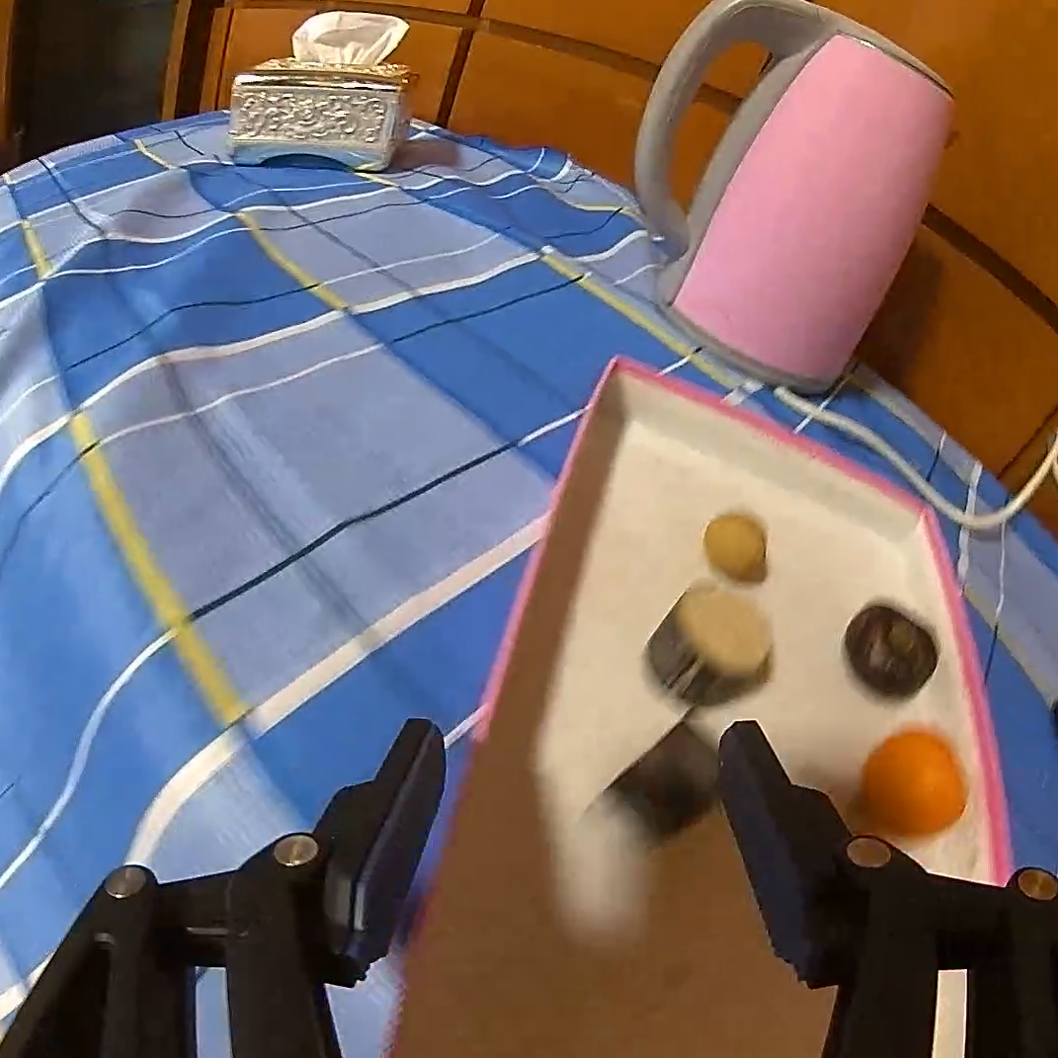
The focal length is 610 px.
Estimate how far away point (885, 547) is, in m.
0.295
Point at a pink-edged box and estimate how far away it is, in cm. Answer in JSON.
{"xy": [792, 466], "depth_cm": 28.6}
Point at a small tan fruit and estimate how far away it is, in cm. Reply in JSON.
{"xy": [733, 547], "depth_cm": 22.6}
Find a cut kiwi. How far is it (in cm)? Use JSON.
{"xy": [709, 640], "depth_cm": 18.2}
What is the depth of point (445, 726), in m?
0.167
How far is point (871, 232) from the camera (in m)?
0.288
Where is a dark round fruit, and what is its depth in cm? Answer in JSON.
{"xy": [891, 651], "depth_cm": 21.6}
